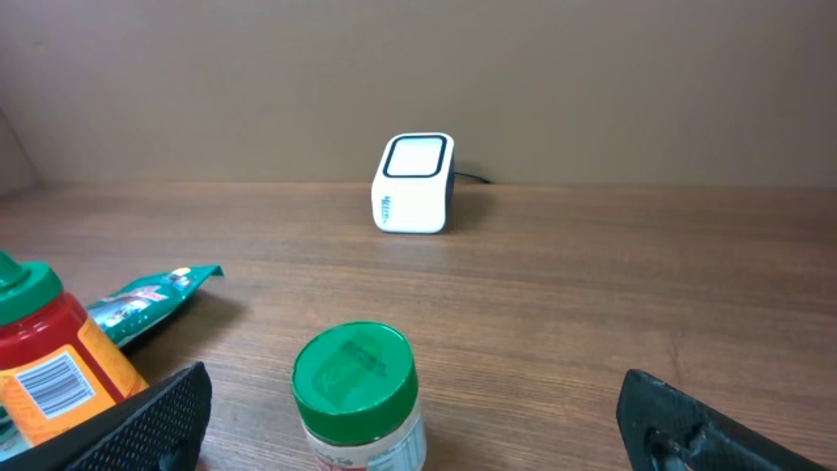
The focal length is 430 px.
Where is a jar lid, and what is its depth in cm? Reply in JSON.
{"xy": [353, 378], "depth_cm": 21.5}
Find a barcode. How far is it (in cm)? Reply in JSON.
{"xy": [56, 386], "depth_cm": 22.9}
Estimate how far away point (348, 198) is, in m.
0.642
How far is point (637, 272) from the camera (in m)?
0.410
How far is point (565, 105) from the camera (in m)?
0.551
